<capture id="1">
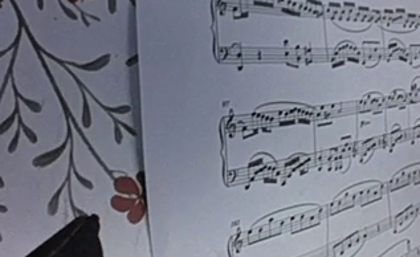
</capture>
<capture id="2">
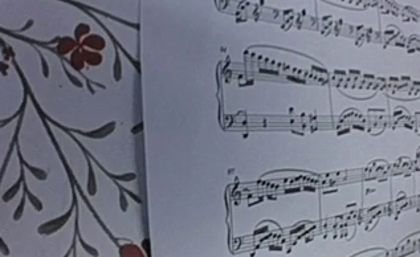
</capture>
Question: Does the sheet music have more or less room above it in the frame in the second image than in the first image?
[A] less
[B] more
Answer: B

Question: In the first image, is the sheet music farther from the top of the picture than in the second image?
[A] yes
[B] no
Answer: B

